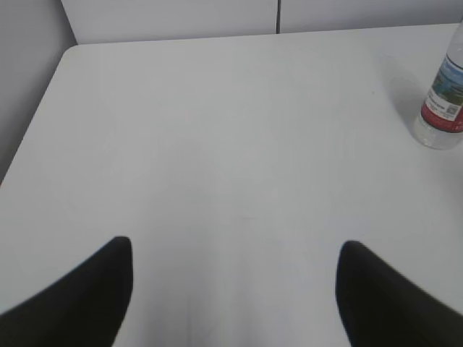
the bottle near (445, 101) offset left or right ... 237 mm to the right
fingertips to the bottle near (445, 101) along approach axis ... 305 mm
